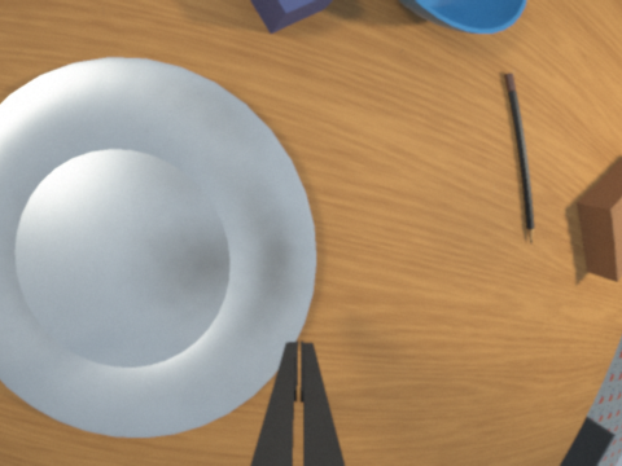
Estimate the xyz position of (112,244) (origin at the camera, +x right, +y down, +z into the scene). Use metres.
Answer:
(-0.111, 0.006, 0.200)

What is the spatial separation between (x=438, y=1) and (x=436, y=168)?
12.0 centimetres

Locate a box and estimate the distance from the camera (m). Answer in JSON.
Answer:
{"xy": [620, 216], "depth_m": 0.283}

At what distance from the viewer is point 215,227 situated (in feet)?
0.710

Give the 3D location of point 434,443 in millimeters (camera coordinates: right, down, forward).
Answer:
(115, 195, 315)

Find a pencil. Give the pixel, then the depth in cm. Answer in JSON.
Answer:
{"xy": [521, 153], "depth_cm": 27.4}

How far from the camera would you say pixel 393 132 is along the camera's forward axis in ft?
0.796

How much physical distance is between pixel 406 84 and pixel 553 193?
0.177m

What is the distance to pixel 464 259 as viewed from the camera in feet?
0.919

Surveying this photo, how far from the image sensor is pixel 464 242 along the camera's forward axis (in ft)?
0.909

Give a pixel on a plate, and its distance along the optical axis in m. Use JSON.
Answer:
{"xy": [128, 247], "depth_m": 0.203}

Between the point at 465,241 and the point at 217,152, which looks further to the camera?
the point at 465,241

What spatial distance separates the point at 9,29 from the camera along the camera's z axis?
158 millimetres

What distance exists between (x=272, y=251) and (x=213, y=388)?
0.312ft

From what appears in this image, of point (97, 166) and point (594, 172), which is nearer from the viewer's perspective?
point (97, 166)

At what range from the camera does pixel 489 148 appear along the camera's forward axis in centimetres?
26.9

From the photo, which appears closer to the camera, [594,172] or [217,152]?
[217,152]

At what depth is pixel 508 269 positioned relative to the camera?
0.298 m

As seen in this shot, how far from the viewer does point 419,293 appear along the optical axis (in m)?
0.273

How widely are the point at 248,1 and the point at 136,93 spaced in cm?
8.5
